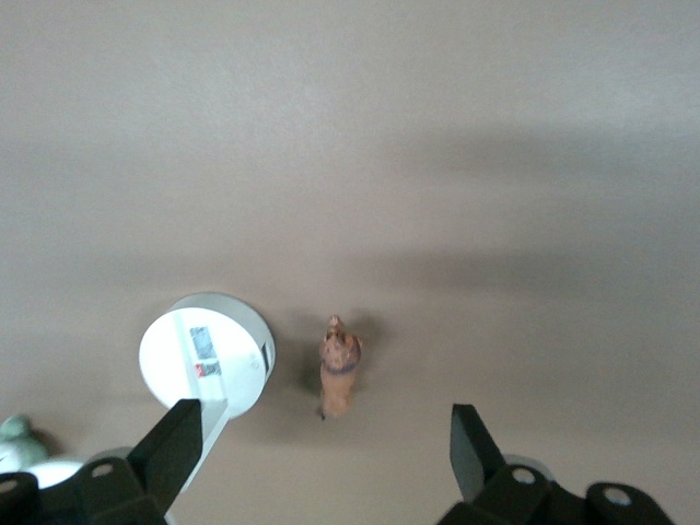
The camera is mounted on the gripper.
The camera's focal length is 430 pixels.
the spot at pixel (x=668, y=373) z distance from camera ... 387 millimeters
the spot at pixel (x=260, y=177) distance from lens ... 360 millimeters
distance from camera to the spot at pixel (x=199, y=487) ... 478 millimeters
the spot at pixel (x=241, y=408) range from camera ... 395 millimeters
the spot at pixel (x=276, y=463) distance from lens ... 457 millimeters
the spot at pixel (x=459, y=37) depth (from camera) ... 315 millimeters
